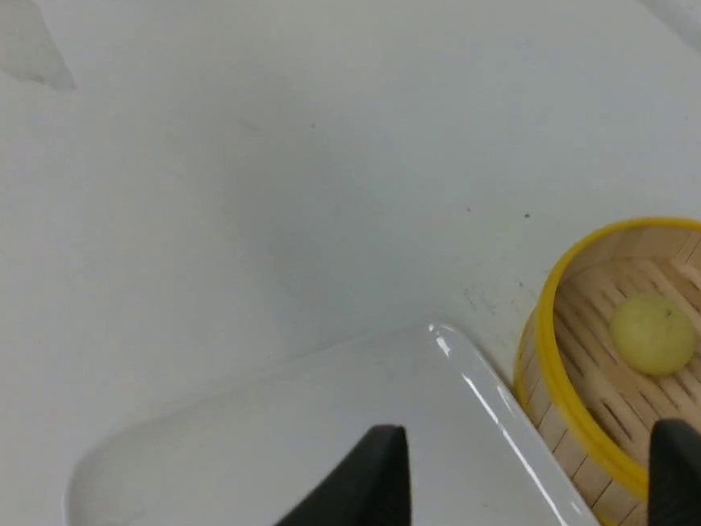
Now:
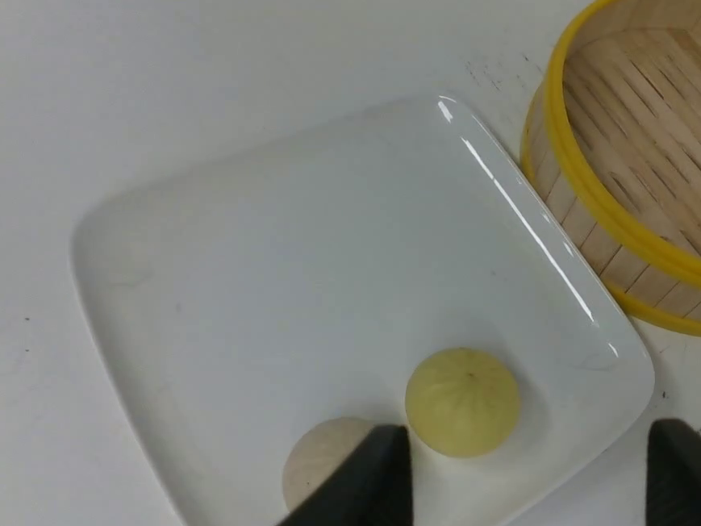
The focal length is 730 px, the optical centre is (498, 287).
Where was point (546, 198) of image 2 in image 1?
[538, 426]
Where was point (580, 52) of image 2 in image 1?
[569, 281]
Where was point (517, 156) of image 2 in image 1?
[510, 381]
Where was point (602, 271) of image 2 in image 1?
[594, 503]
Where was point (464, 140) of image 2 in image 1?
[459, 366]
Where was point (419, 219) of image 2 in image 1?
[412, 447]
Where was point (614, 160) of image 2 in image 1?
[604, 386]
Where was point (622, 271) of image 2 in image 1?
[614, 505]
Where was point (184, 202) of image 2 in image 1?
[183, 434]
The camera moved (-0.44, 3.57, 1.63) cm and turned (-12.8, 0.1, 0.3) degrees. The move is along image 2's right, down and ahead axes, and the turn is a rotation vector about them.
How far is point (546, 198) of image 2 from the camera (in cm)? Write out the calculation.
In image 1: (538, 426)
Lens distortion: small
With the camera's turn undone = (538, 426) rotated by (12.8, -0.1, -0.3) degrees = (536, 261)
Shift in y = 261 − 198 = 63 px
Pixels from centre = 261 − 287 = -26 px
Depth = (focal length × move down − pixels from centre × move ahead) / shift = (730 × 3.57 − (-26) × 1.63) / 63 = (2606.1 − (-42.38)) / 63 = 2648.48 / 63 = 42.0 cm
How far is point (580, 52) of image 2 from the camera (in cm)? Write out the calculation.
In image 1: (569, 281)
Lens distortion: small
With the camera's turn undone = (569, 281) rotated by (12.8, -0.1, -0.3) degrees = (569, 114)
Shift in y = 114 − 52 = 62 px
Pixels from centre = 114 − 287 = -173 px
Depth = (focal length × move down − pixels from centre × move ahead) / shift = (730 × 3.57 − (-173) × 1.63) / 62 = (2606.1 − (-281.99)) / 62 = 2888.09 / 62 = 46.6 cm
